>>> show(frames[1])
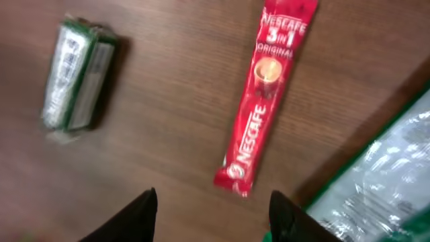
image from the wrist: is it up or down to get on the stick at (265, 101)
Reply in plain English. Up in the wrist-cam view.
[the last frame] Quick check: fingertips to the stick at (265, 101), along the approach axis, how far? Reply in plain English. That'd be 7.9 centimeters.
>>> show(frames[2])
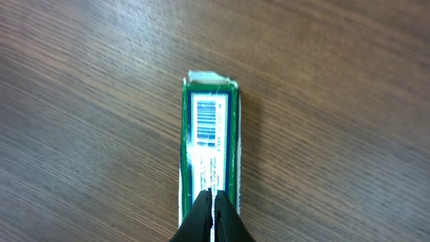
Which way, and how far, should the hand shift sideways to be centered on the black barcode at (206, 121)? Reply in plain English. Roughly 0.3 centimeters to the left for the black barcode at (206, 121).
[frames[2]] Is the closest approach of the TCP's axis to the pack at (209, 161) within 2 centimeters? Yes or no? yes
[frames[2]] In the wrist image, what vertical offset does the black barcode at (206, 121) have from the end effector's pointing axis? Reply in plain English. Offset is 2.7 centimeters up.
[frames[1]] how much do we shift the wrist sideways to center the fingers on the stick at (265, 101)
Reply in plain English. Best guess: 3.8 centimeters to the right.
